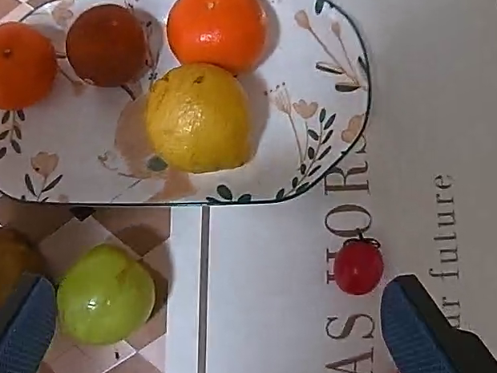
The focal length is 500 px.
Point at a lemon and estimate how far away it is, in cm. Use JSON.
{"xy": [195, 115], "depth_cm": 26.5}
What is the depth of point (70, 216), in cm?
32.8
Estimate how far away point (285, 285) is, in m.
0.29
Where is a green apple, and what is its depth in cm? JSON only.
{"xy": [106, 297], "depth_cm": 25.7}
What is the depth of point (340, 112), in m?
0.30
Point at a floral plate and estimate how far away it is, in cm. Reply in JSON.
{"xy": [79, 148], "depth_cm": 33.4}
